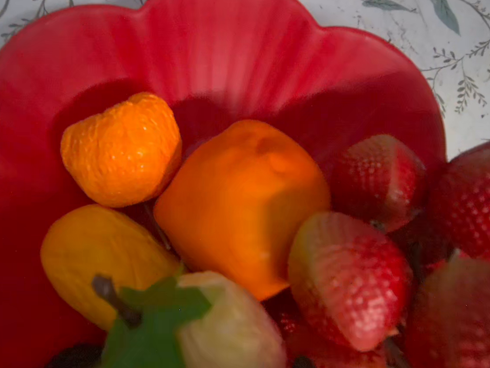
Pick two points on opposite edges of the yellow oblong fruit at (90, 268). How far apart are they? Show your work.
Actual size ~ 4.5 cm
Endpoints: (58, 294), (142, 227)
Size in pixels = sqrt((142 - 58)**2 + (294 - 227)**2) = 107 px
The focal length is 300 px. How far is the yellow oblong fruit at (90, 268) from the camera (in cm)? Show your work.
Depth = focal length * actual size / size in pixels = 300 * 4.5 / 107 = 12.6 cm
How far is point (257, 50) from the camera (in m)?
0.16
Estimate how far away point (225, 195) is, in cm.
10.9
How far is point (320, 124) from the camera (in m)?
0.17
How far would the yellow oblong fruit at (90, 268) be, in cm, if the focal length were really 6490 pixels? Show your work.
Depth = focal length * actual size / size in pixels = 6490 * 4.5 / 107 = 272.9 cm
